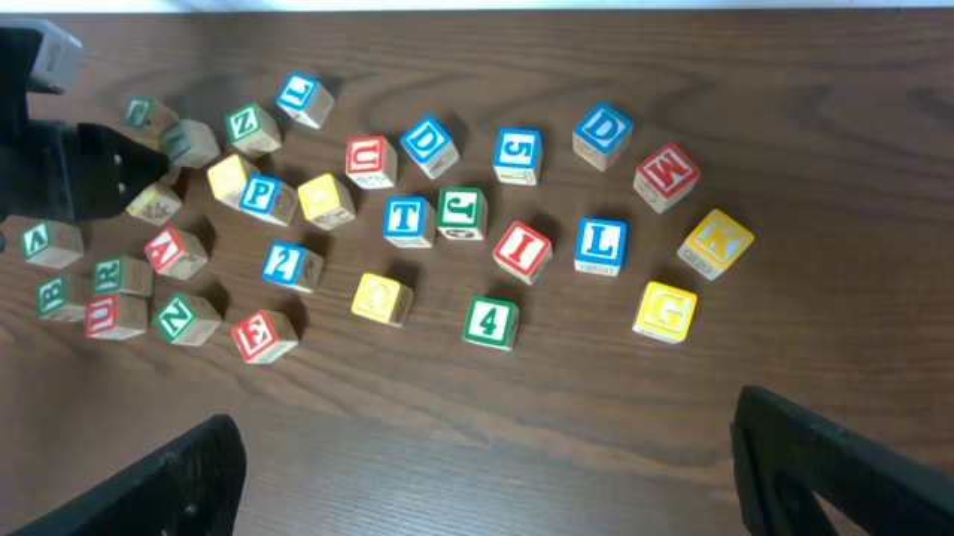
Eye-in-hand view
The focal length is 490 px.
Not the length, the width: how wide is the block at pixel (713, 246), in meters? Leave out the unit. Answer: 0.037
